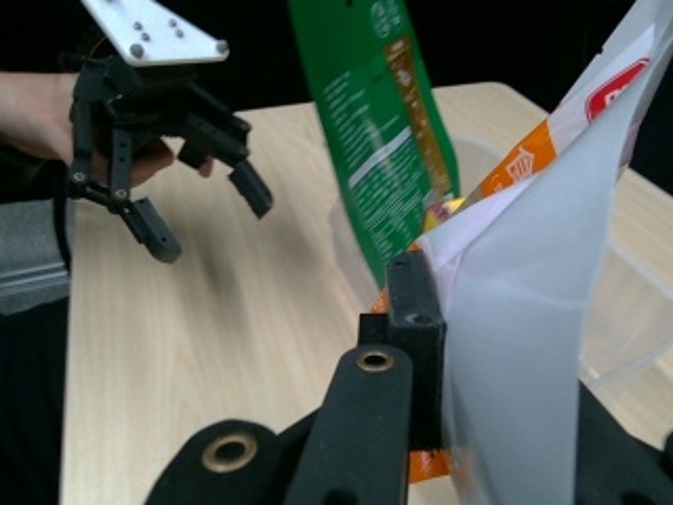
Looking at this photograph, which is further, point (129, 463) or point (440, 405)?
point (129, 463)

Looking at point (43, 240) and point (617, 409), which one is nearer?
point (617, 409)

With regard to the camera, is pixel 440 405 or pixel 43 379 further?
pixel 43 379

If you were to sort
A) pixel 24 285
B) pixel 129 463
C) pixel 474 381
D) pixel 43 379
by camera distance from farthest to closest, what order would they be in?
1. pixel 24 285
2. pixel 43 379
3. pixel 129 463
4. pixel 474 381

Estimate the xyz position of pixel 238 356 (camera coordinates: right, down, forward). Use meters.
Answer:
(-0.068, 0.073, 0.330)

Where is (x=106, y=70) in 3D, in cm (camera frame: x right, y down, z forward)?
(-13.7, -10.9, 28.7)

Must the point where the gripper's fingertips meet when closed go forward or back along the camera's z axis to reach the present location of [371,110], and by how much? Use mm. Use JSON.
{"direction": "forward", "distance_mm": 179}

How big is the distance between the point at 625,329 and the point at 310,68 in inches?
10.14

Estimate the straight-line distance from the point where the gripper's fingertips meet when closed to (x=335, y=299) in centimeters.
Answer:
26.1

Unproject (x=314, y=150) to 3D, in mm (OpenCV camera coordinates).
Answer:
(-25, -120, 544)

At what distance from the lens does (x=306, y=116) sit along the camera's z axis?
60.9 centimetres

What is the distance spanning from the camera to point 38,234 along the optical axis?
53.42 inches

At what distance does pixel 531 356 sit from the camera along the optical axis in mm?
58

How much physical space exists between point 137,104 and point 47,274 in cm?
113.6

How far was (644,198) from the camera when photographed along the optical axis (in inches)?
19.19

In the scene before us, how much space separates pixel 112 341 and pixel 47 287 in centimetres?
105.7

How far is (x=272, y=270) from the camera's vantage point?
39.4 centimetres

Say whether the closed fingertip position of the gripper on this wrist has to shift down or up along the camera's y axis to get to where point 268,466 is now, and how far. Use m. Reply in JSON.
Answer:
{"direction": "down", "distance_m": 0.019}

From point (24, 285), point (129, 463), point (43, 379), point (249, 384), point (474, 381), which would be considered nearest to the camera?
point (474, 381)

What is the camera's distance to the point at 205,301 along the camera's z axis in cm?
36.8

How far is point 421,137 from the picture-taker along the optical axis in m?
0.34

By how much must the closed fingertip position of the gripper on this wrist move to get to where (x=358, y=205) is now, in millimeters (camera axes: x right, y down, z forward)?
(-5, -36, 174)

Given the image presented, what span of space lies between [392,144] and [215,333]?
187 millimetres

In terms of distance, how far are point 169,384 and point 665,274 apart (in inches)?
16.88

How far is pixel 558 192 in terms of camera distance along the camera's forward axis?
60 mm

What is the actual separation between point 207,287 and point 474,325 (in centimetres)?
33.4

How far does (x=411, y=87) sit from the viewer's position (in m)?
0.32
